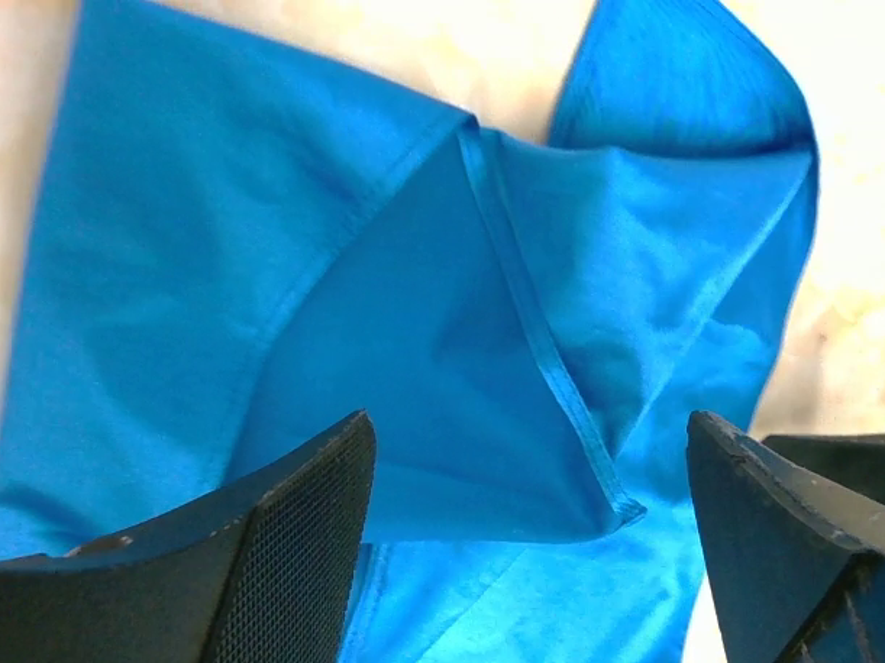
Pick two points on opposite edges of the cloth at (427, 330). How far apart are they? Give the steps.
True span ≈ 31.8 cm
Edges: (27, 266), (762, 384)
Span in the image = √((762 - 27)² + (384 - 266)²) = 744 px
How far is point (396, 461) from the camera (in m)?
0.239
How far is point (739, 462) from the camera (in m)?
0.112
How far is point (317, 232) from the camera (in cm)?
22.4
